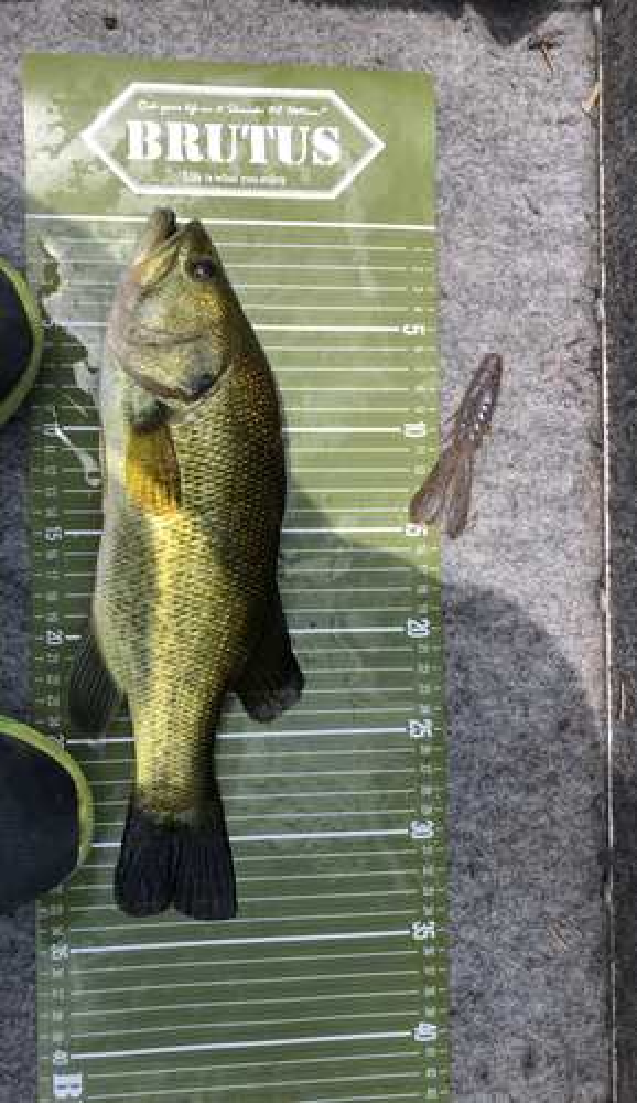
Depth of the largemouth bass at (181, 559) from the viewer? The largemouth bass at (181, 559) lies at roughly 38.9 cm from the camera.
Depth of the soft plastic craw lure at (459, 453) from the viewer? The soft plastic craw lure at (459, 453) lies at roughly 46.7 cm from the camera.
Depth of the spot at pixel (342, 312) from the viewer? The spot at pixel (342, 312) lies at roughly 45.7 cm from the camera.
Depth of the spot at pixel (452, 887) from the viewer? The spot at pixel (452, 887) lies at roughly 46.4 cm from the camera.
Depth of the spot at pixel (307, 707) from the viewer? The spot at pixel (307, 707) lies at roughly 45.3 cm from the camera.
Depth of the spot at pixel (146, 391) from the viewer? The spot at pixel (146, 391) lies at roughly 37.9 cm from the camera.
